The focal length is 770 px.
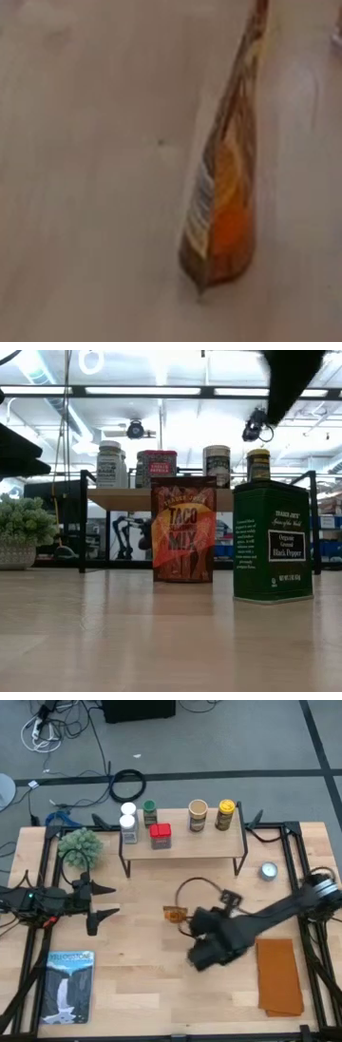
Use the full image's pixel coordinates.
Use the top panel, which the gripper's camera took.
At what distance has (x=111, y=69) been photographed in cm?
46.3

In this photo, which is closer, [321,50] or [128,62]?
[128,62]

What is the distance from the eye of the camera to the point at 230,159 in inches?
11.50

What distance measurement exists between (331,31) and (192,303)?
27.5 cm

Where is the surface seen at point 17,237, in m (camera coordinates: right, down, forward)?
(-0.069, 0.030, 0.337)

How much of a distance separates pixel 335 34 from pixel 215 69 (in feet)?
0.315

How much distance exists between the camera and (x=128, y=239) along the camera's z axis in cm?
34.5

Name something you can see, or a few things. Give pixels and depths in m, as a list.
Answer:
- packet [225, 144]: 0.285 m

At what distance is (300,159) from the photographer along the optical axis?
1.338 feet

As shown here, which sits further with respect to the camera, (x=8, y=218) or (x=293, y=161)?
(x=293, y=161)

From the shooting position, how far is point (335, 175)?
400mm

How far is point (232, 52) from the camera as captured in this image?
1.616ft

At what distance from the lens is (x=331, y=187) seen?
39.2 cm

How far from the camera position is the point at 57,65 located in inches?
18.08

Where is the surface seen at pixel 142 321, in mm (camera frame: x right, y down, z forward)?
(-12, 60, 308)

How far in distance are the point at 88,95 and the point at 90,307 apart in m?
0.161

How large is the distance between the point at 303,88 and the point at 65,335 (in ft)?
0.774

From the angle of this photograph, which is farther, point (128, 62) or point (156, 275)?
point (128, 62)
